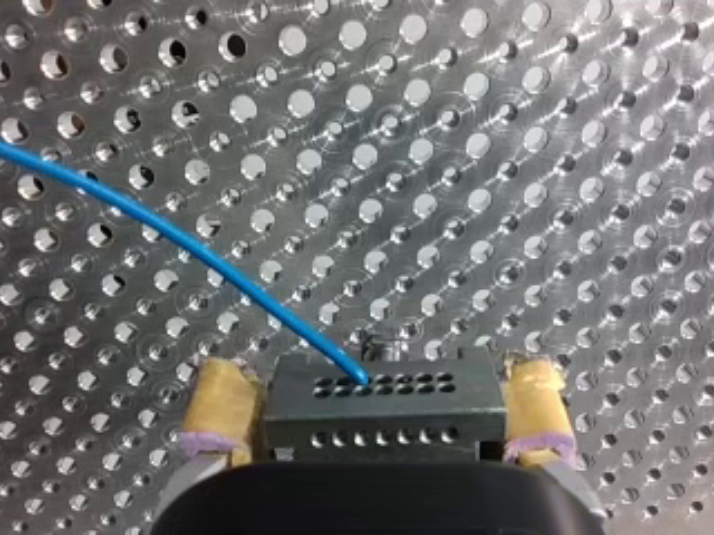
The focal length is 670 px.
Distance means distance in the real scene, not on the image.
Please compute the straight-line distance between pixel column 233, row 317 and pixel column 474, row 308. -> The estimated distance from pixel column 474, row 308 to pixel column 233, row 317 is 9.5 centimetres.
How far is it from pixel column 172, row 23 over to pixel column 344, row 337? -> As the crow flies, pixel column 172, row 23 to pixel column 344, row 337 is 12.8 centimetres.
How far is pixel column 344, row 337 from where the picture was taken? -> The picture puts pixel column 344, row 337 at a depth of 26.6 centimetres.
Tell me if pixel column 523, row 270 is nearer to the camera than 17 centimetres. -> No.
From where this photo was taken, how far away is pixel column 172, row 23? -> In this image, the depth of pixel column 172, row 23 is roughly 22.4 centimetres.
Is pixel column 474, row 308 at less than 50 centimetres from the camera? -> Yes.
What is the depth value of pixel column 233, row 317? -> Relative to the camera, pixel column 233, row 317 sits at a depth of 26.5 centimetres.
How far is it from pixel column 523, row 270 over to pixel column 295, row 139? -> From pixel column 523, row 270 to pixel column 295, row 139 it is 9.9 centimetres.
